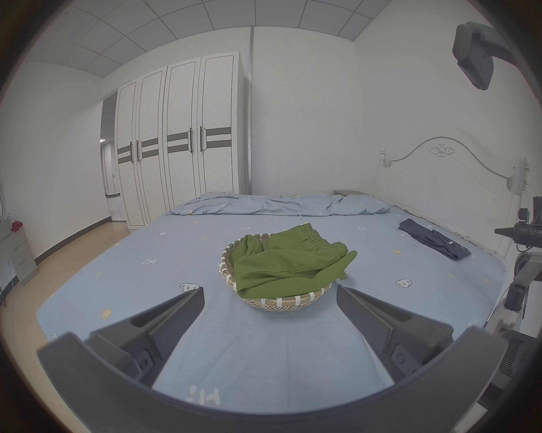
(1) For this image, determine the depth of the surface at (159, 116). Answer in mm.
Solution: Somewhere near 1091 millimetres.
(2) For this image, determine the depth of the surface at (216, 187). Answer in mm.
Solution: Somewhere near 1377 millimetres.
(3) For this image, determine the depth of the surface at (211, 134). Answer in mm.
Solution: Somewhere near 1207 millimetres.
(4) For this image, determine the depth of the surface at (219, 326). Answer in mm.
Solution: Somewhere near 236 millimetres.
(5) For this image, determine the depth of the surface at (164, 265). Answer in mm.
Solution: Somewhere near 402 millimetres.
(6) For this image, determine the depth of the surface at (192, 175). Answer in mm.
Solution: Somewhere near 1323 millimetres.
